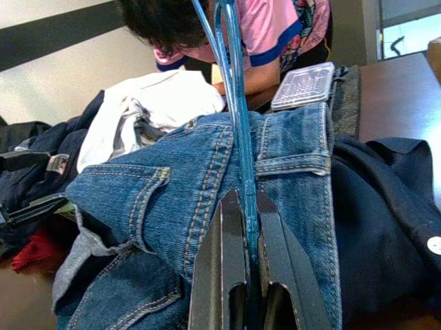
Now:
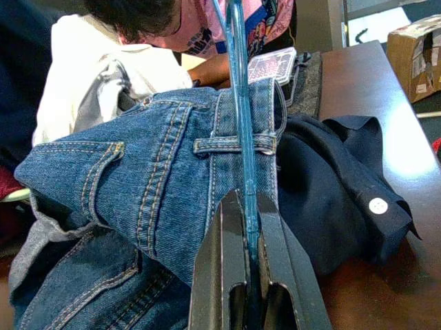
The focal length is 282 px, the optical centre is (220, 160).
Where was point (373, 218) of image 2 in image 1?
[431, 257]
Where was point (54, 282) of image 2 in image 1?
[94, 296]
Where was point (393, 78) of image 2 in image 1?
[440, 94]
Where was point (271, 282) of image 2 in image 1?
on the gripper
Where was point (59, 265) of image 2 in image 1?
[99, 278]
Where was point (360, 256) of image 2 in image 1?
[414, 295]
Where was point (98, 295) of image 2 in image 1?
[141, 319]
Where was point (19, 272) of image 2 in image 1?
[63, 283]
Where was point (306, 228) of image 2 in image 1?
[356, 263]
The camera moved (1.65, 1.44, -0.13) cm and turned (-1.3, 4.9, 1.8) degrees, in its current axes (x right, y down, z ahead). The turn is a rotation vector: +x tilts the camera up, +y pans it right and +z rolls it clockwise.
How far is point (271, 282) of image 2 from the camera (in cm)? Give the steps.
Match in image 1: it moves with the camera, so can't triangulate
Depth by eye ≈ 6.6 cm
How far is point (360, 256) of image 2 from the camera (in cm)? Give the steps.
Match in image 1: (414, 295)
Lens distortion: small
Corrected for the turn = (414, 295) rotated by (1.3, -4.9, -1.8) degrees = (382, 275)
Disparity in x = 382 − 360 = 22 px
Pixels from centre = 382 − 220 = 162 px
Depth = (focal length × move right − pixels from centre × move ahead) ÷ disparity = (282 × 1.65 − 162 × (-0.13)) ÷ 22 = (465.3 − (-21.06)) ÷ 22 = 486.36 ÷ 22 = 22.1 cm
